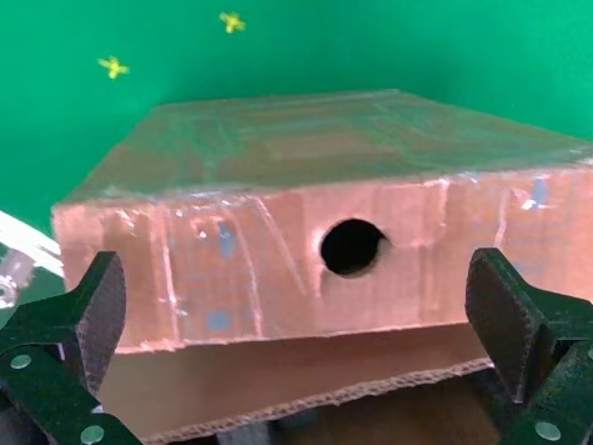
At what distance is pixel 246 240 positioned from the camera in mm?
151

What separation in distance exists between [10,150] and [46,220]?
0.055 m

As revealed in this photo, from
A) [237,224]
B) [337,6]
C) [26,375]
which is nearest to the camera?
[26,375]

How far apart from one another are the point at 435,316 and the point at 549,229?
1.61 inches

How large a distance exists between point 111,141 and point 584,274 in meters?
0.307

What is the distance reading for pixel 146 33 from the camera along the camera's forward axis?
1.149 feet

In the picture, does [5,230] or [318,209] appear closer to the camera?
[318,209]

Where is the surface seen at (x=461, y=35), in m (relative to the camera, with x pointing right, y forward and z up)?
(0.107, 0.365, 0.122)

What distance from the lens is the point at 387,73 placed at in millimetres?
371

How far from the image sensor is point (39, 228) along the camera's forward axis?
0.392 metres

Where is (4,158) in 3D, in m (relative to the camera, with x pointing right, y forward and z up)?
(-0.206, 0.372, 0.045)

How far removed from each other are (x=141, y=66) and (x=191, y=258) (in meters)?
0.247

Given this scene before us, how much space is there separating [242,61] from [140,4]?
74 mm

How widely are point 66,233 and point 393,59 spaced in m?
0.279

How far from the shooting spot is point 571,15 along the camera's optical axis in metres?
0.365

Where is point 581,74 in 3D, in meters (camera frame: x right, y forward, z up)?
(0.191, 0.380, 0.100)

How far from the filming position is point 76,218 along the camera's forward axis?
14.5 cm

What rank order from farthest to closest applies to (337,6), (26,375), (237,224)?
1. (337,6)
2. (237,224)
3. (26,375)

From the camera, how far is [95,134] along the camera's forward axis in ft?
1.218

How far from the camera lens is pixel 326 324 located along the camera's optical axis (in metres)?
0.161

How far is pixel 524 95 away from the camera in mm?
383

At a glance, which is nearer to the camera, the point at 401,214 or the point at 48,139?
the point at 401,214

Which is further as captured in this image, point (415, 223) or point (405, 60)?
point (405, 60)
